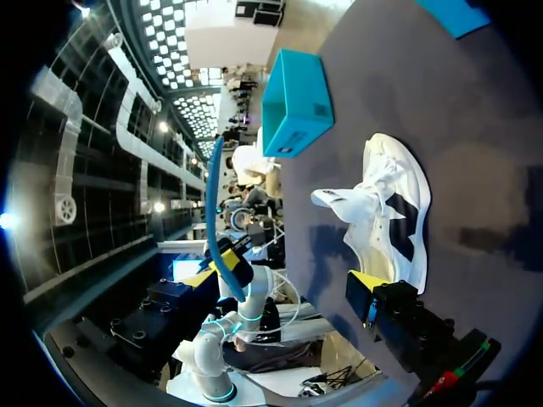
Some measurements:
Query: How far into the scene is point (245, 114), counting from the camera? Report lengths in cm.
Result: Approximately 621.6 cm.
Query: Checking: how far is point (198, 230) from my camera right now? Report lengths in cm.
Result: It's 707.7 cm away.
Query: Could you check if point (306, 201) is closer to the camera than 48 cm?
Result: No
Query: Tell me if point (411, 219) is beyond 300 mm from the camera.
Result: No
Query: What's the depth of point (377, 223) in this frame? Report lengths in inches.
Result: Roughly 8.3 in from the viewpoint.
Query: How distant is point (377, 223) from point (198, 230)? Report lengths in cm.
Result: That's roughly 788.8 cm.
